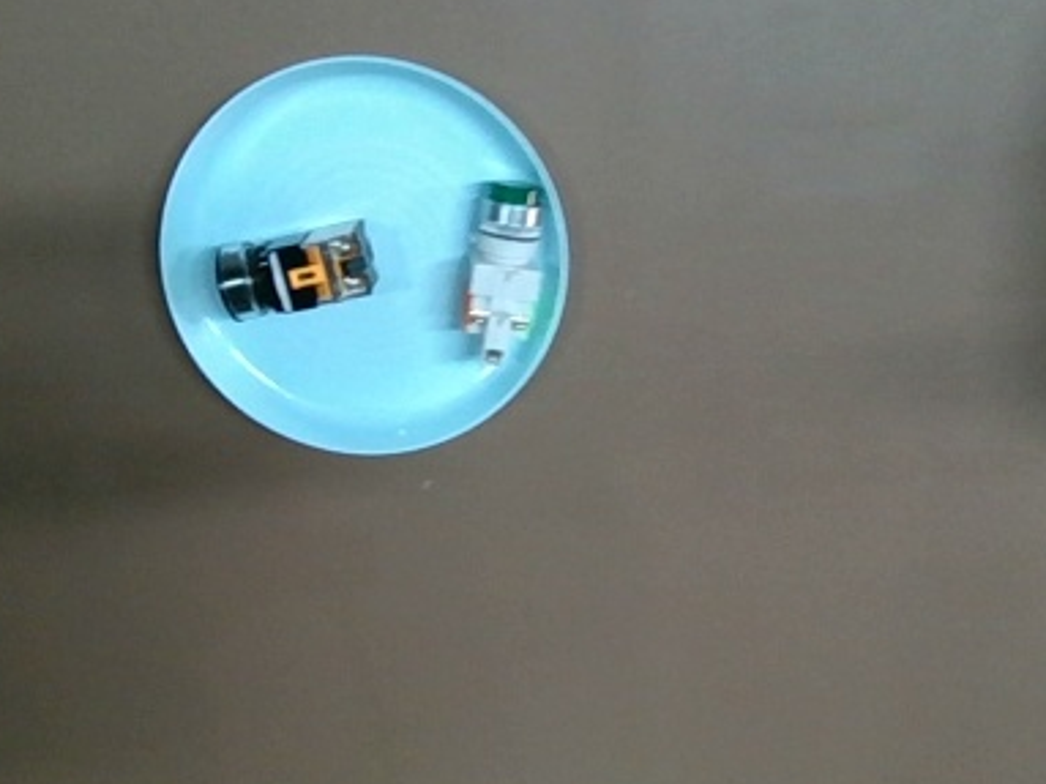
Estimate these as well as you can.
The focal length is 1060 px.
Input: Between the component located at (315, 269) and the image centre, which has the larger pixel x-coordinate, the object or the centre?
Output: The centre
Input: In a list sorted by decreasing x-coordinate, would an object exactly at the image centre come before or after the component?
Output: Before
